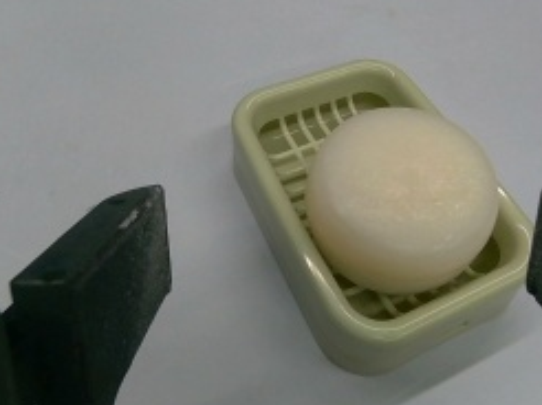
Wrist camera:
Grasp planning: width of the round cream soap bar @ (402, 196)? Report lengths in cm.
about 6.4 cm

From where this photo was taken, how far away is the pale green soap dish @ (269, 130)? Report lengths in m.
about 0.214 m

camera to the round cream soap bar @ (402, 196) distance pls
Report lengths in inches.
about 6.1 in

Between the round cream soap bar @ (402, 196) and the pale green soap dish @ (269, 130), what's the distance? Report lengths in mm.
about 79 mm

